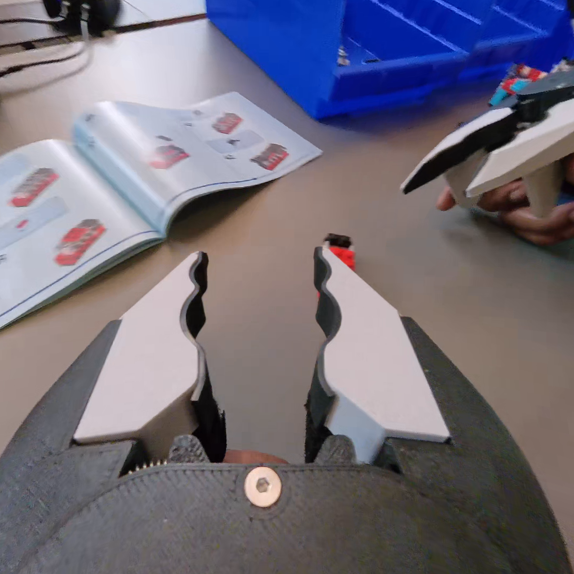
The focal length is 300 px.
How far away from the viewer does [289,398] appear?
167mm

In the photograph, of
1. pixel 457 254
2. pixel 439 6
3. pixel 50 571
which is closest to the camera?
pixel 50 571

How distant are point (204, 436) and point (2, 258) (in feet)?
0.532

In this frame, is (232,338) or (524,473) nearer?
(524,473)

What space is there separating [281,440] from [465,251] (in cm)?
21.3

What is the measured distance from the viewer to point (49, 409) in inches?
2.45

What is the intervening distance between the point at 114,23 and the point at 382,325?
1.623 feet

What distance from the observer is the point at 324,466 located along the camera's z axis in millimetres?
54

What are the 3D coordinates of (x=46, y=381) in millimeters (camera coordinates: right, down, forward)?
(-125, 48, 143)

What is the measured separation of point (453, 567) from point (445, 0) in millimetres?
504

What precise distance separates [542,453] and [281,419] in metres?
0.151

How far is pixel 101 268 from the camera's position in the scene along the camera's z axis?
17.7 cm

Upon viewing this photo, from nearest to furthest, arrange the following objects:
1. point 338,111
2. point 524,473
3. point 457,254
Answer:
point 524,473 < point 457,254 < point 338,111

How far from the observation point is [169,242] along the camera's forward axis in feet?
0.667

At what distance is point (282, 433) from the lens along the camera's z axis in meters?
0.157

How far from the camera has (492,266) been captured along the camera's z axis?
0.849ft

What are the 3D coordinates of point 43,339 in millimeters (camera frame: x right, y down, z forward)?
(-135, 29, 153)

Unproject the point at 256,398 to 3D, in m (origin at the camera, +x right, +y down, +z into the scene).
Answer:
(-0.018, 0.061, 0.163)

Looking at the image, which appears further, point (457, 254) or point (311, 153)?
point (311, 153)

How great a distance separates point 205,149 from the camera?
0.809 feet

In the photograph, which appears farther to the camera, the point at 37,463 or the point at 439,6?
the point at 439,6

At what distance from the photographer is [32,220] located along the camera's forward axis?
181mm

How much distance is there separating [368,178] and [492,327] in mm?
160
